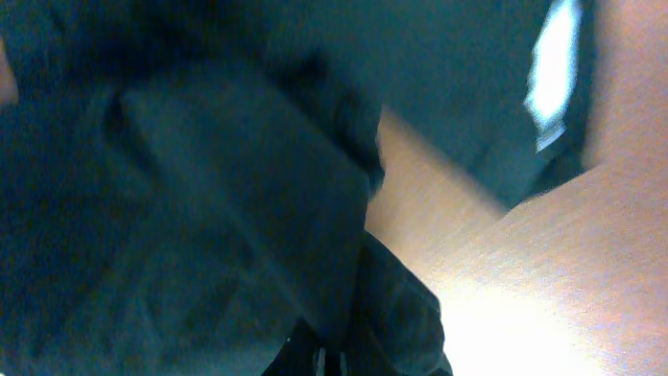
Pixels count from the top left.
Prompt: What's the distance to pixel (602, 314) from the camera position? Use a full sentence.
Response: The z-distance from the camera to pixel (602, 314) is 9.7 inches.

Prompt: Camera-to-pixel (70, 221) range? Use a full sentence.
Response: Looking through the camera, pixel (70, 221) is about 9.0 inches away.

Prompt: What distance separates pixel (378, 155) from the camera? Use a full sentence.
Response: In this image, the depth of pixel (378, 155) is roughly 10.5 inches.

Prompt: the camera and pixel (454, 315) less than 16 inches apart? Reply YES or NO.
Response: YES

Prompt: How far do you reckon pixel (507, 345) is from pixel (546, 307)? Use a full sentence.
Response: The direct distance between pixel (507, 345) and pixel (546, 307) works out to 1.6 inches.

